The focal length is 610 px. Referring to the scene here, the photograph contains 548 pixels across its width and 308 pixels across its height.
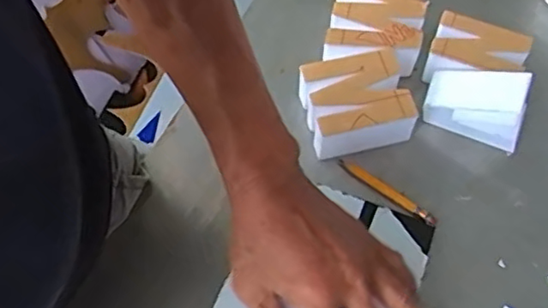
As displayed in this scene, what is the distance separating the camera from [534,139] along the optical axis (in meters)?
0.559

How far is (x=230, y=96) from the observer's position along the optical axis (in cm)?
38.8

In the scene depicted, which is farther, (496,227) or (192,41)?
(496,227)

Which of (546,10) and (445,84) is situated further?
(546,10)

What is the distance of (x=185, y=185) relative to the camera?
64.3cm

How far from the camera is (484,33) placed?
523 mm

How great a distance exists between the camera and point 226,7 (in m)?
0.390

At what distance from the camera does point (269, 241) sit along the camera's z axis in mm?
392

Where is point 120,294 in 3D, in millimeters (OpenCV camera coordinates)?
(-134, 123, 553)

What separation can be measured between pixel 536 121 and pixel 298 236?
0.309 metres

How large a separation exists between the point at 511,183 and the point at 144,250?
330 millimetres

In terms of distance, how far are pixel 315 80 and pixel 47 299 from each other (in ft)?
0.890

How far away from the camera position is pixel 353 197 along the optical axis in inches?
19.54

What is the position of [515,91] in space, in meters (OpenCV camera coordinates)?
(0.198, -0.051, 0.486)

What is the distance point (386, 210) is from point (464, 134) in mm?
105

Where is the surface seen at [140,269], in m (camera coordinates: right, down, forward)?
(-0.118, 0.102, 0.556)

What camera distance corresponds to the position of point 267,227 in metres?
0.393

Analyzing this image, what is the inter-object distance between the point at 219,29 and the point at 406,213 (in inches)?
8.50

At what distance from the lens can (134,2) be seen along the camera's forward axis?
1.257ft

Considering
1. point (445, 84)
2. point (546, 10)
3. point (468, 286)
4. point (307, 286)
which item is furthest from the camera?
point (546, 10)

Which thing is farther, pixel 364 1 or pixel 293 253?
pixel 364 1

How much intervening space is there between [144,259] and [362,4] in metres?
0.299

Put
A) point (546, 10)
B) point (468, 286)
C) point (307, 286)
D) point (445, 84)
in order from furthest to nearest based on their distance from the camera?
point (546, 10) → point (445, 84) → point (468, 286) → point (307, 286)
